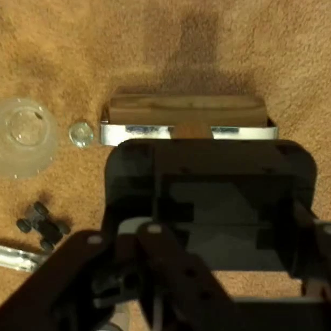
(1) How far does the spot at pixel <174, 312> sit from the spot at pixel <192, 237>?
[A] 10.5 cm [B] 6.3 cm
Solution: B
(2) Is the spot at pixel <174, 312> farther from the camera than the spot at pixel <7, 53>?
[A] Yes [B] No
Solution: B
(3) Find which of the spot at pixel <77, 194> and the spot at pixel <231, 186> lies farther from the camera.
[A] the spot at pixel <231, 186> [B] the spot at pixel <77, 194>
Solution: B
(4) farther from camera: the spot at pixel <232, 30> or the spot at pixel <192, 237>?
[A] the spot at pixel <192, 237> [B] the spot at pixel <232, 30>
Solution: B
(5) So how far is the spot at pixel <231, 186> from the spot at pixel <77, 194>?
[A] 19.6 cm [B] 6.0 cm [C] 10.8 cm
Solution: A
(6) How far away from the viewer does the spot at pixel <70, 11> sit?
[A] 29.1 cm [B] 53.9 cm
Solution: A
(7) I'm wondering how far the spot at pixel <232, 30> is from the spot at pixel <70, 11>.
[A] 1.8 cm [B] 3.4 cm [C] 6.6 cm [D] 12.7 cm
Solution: D
